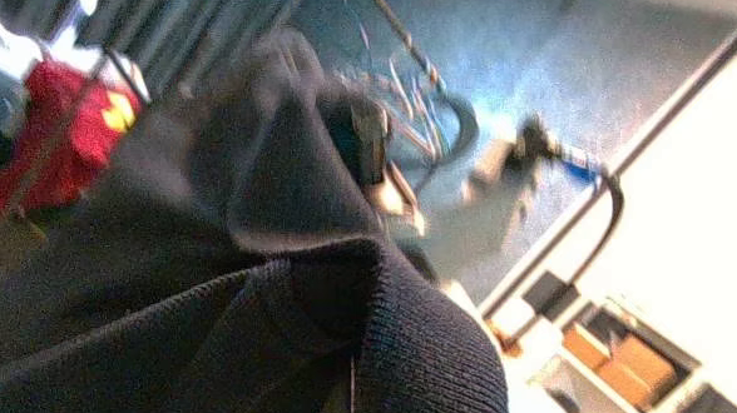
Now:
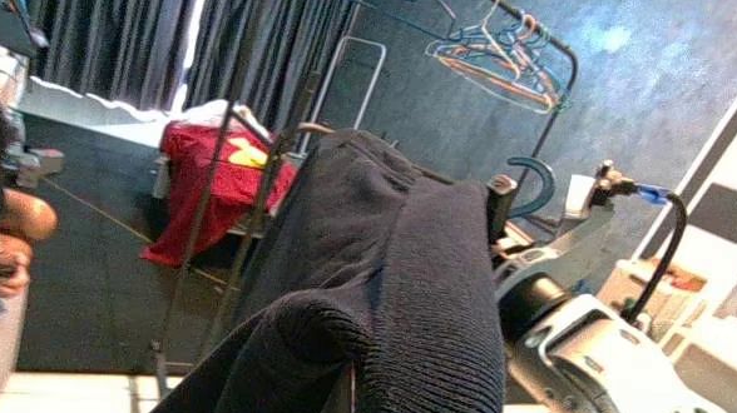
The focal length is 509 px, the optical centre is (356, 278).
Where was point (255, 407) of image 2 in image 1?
on the gripper
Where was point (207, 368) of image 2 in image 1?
on the gripper
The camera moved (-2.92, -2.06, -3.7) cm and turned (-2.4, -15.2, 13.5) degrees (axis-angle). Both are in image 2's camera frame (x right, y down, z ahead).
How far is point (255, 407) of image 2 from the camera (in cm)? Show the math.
Match in image 1: it moves with the camera, so can't triangulate
Depth by eye ≈ 9.7 cm
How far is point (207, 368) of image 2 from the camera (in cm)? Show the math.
Match in image 1: it moves with the camera, so can't triangulate
Depth by eye ≈ 11.2 cm
